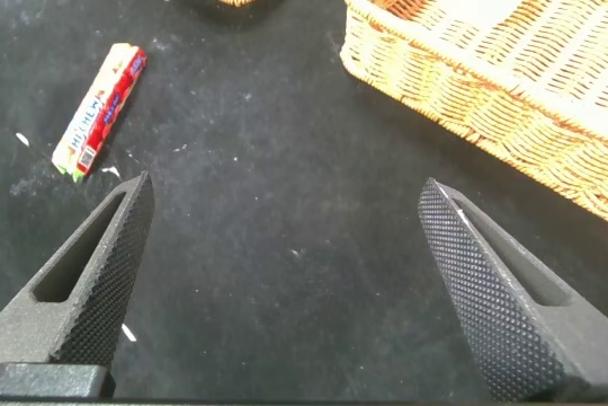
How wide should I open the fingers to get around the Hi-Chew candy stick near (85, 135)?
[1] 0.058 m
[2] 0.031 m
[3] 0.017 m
2
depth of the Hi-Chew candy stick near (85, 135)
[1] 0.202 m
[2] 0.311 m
2
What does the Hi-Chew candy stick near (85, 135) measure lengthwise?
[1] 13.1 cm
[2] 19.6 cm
1
